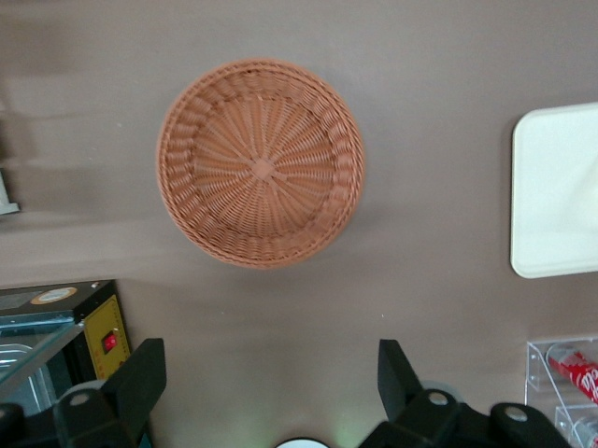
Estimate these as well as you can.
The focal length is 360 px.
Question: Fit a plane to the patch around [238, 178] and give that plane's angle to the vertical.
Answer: 89 deg

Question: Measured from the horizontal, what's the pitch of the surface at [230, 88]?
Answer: 56 deg

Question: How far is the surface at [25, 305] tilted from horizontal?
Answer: 89 deg

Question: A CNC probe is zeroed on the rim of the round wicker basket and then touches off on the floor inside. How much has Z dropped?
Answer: 4.8 centimeters

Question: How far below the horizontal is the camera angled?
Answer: 77 deg

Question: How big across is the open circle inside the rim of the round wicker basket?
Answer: 27.6 centimeters

